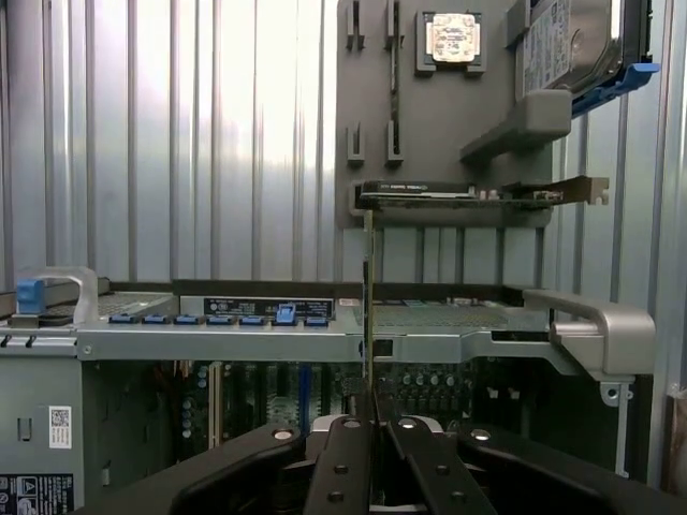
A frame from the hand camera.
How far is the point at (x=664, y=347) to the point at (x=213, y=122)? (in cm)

50.2

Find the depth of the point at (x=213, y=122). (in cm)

40.2

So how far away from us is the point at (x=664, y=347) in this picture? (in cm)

42.5

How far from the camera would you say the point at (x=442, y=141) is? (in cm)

40.0

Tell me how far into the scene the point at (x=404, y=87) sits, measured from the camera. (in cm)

39.7

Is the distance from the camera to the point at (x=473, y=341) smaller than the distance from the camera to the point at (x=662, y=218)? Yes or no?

Yes.

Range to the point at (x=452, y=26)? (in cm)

38.2

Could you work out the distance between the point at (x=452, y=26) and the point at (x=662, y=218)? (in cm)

28.3

